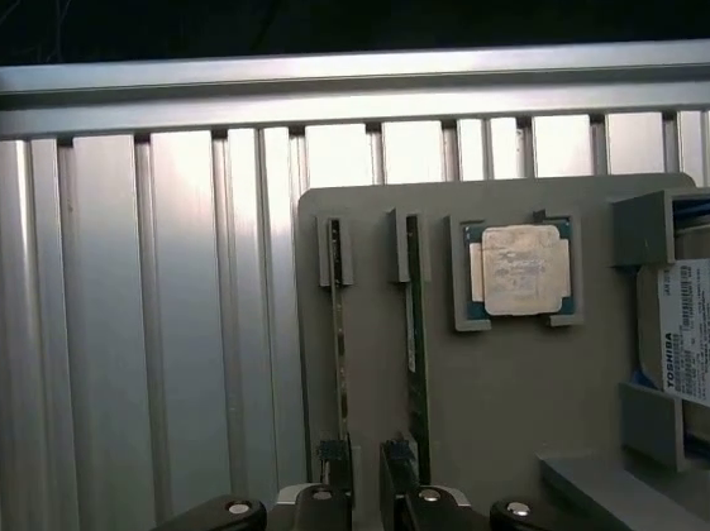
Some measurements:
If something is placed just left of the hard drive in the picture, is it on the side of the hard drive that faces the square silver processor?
yes

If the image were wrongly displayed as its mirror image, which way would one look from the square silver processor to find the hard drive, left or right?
left

